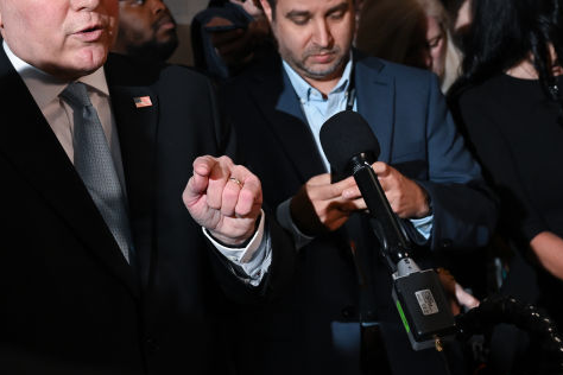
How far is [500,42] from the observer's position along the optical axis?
2695 mm

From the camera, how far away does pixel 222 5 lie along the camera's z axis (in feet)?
12.3

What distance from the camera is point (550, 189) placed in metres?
2.64

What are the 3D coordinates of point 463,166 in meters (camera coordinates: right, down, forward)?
(0.49, -0.06, 2.59)

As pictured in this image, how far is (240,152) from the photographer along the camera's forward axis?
2447 mm

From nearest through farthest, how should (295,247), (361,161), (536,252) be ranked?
(361,161)
(295,247)
(536,252)

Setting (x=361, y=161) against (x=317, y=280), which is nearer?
(x=361, y=161)

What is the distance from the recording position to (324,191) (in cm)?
213

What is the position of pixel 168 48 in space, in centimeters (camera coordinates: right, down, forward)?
(-42, -51, 339)

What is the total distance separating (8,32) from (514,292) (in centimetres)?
156

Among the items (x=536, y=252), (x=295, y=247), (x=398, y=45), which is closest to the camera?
(x=295, y=247)

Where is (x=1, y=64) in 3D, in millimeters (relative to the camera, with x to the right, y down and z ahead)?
(-576, -254, 1863)

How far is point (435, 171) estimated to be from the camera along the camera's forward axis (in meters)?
2.60

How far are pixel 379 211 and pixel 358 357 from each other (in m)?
0.92

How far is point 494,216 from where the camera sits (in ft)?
8.23

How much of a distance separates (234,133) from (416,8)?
1818 mm

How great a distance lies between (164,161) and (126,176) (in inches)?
3.8

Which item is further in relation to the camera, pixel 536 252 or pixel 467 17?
pixel 467 17

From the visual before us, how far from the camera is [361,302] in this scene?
248 centimetres

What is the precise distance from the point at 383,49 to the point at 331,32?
48.0 inches

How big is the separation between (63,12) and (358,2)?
2.52 metres

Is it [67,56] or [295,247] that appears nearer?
[67,56]

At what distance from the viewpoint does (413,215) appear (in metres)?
2.32
